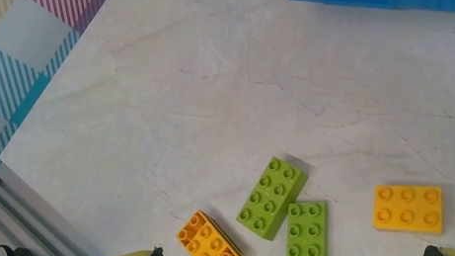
**Question:** If the photo were rotated 180 degrees, would the orange-yellow brick @ (408,208) be to the right or left of the orange brick @ (209,248)?
**Answer:** Left

**Question:** Taking the top-left corner as the origin, which would have the minimum y pixel coordinate, the orange-yellow brick @ (408,208) or the orange brick @ (209,248)?
**Answer:** The orange-yellow brick

**Question:** In the camera's view, should the gripper head left or right to get from the orange brick @ (209,248) to the orange-yellow brick @ (408,208)?
**Answer:** Right

